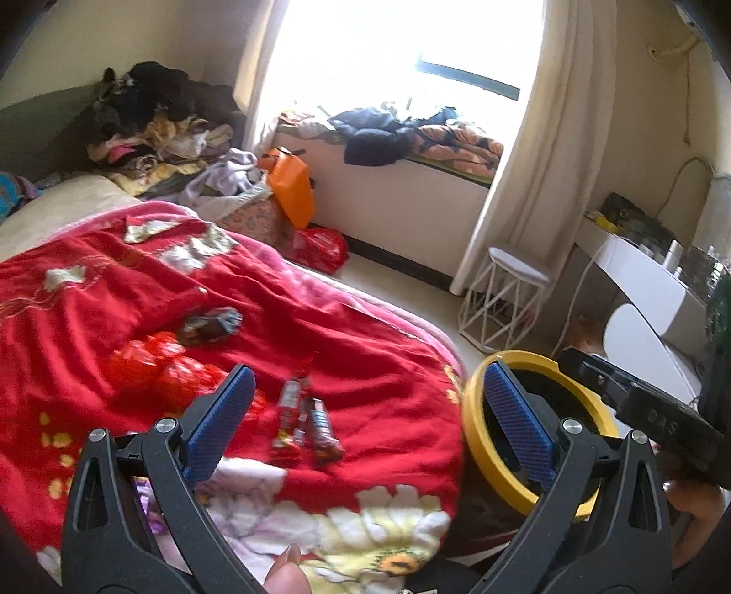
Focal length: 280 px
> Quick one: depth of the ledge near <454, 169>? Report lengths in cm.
131.2 cm
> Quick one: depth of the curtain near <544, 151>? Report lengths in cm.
100.4 cm
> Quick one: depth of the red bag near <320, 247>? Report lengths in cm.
148.5 cm
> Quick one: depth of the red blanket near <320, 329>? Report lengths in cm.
31.7 cm
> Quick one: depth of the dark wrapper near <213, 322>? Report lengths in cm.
26.7 cm
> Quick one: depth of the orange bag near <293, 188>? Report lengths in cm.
140.5 cm
